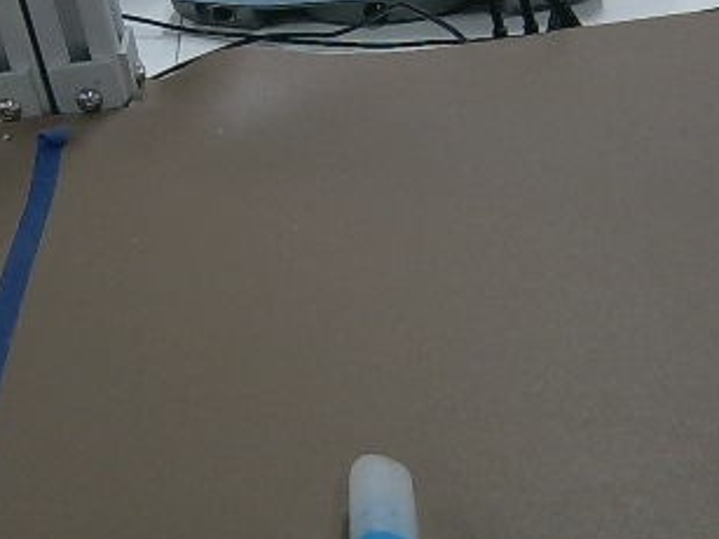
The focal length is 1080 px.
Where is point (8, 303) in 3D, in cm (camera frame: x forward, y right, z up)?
(34.9, -11.5, -1.1)

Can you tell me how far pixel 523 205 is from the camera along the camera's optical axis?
0.365 meters

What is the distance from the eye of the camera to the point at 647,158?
14.92 inches

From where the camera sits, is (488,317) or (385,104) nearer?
(488,317)

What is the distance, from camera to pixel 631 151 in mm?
384

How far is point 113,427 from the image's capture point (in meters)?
0.300

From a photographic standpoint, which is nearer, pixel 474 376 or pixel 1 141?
pixel 474 376

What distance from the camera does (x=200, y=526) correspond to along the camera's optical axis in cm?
26.9

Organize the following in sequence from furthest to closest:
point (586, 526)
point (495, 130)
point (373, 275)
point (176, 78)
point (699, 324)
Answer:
point (176, 78), point (495, 130), point (373, 275), point (699, 324), point (586, 526)

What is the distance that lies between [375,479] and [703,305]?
114 mm

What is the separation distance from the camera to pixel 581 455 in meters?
0.277

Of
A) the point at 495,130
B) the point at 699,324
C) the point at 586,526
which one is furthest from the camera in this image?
the point at 495,130

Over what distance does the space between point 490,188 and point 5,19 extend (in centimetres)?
19.7

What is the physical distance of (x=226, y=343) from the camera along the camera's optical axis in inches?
12.72

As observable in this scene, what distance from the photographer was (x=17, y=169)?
0.411 meters

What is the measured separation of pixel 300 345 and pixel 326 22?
17.27 inches

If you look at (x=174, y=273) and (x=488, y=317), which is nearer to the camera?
(x=488, y=317)

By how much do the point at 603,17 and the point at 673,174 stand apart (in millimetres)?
344

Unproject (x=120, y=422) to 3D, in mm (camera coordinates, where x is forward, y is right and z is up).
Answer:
(301, -67, -43)

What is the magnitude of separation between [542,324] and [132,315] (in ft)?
0.415

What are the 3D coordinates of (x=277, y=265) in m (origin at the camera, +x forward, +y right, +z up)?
(0.351, -0.027, 0.001)

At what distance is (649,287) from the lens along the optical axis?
0.325 m

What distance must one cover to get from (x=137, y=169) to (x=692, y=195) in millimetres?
199
